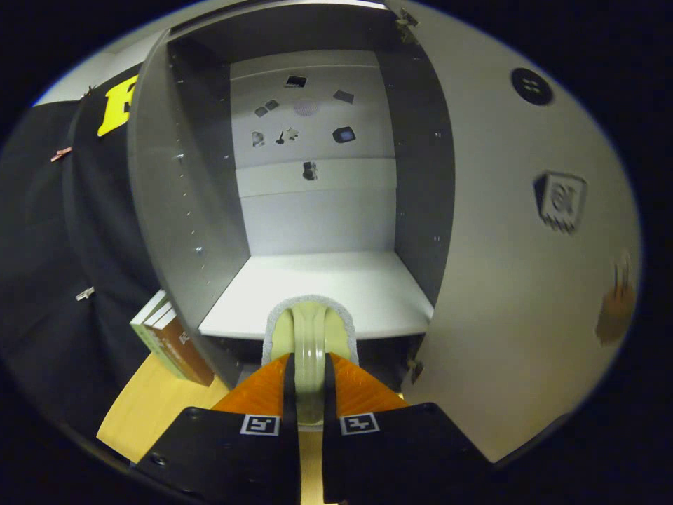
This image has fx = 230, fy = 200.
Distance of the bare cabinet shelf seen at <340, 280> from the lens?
The camera is 41.4 centimeters from the bare cabinet shelf seen at <340, 280>.
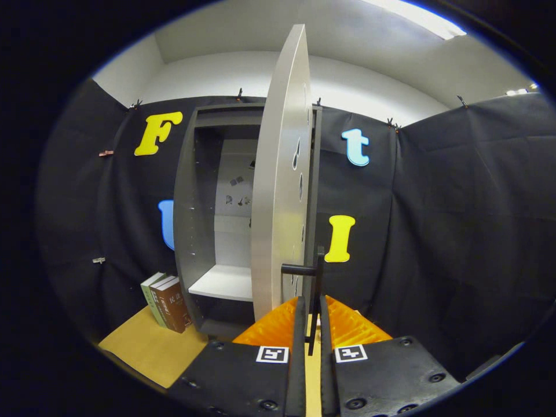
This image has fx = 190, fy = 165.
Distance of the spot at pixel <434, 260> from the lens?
The camera is 66.4 centimeters from the spot at pixel <434, 260>.
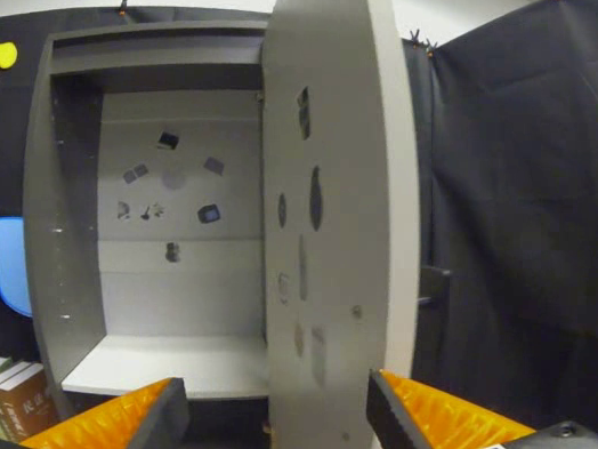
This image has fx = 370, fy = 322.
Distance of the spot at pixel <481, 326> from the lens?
The camera is 99.5 centimeters from the spot at pixel <481, 326>.
